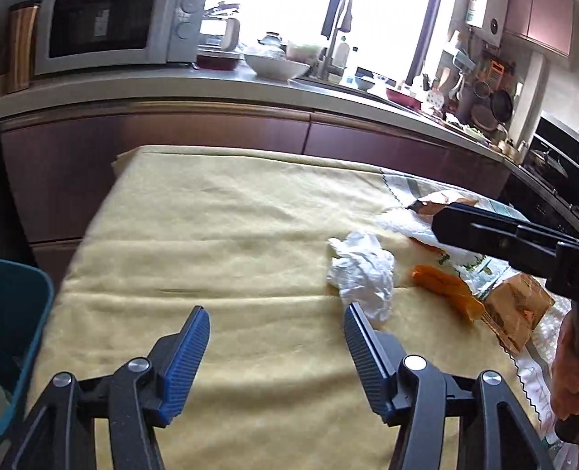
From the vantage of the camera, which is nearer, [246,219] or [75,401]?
[75,401]

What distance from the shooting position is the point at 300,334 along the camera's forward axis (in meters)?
0.175

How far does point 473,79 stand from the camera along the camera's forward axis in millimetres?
1444

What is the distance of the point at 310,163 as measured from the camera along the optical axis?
403mm

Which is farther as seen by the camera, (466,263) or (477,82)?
(477,82)

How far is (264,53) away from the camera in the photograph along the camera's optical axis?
33.10 inches

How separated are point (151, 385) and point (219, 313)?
10.7cm

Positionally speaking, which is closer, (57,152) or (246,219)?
(246,219)

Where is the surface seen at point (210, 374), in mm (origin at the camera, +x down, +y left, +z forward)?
(78, 43, 137)

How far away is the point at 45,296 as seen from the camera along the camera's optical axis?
19.9cm

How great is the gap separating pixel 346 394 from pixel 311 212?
195 millimetres

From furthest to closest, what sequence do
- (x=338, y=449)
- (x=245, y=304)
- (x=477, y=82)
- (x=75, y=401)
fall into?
(x=477, y=82) > (x=245, y=304) > (x=338, y=449) > (x=75, y=401)

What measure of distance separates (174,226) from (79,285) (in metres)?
0.098

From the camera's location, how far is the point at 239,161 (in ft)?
1.155

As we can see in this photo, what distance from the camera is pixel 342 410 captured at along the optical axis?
0.453 ft

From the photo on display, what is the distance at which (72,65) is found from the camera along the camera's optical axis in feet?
1.381

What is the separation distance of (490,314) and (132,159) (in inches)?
17.86

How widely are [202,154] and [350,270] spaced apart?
257 millimetres

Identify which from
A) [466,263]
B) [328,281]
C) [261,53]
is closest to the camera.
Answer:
[328,281]

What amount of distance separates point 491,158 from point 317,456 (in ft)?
5.196

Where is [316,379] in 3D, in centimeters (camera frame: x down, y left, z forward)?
(8.6, -1.7, 15.1)

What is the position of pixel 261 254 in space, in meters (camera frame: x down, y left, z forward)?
(0.016, 0.023, 0.229)

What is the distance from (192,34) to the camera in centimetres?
53.7
